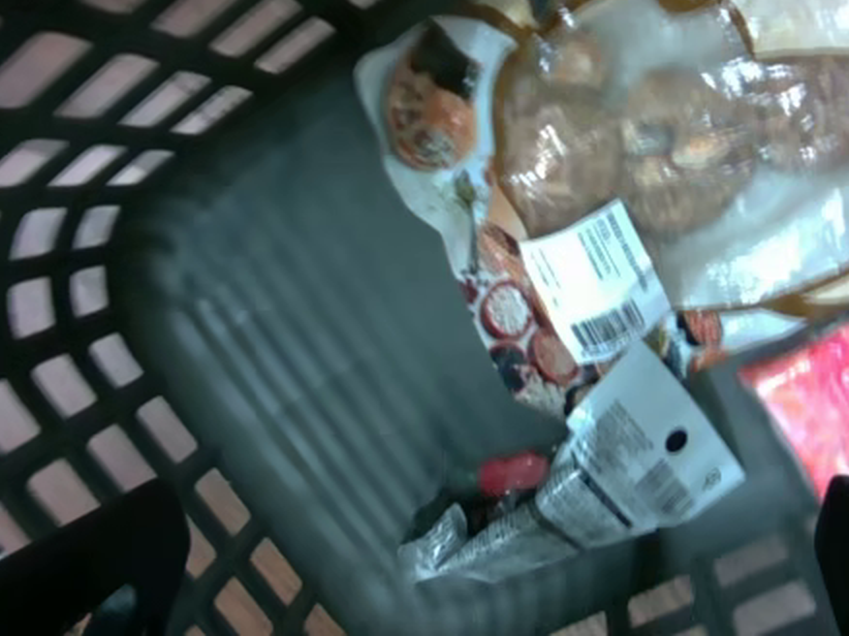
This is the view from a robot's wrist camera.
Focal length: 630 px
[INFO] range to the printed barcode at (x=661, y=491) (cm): 23
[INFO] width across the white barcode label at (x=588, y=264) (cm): 4
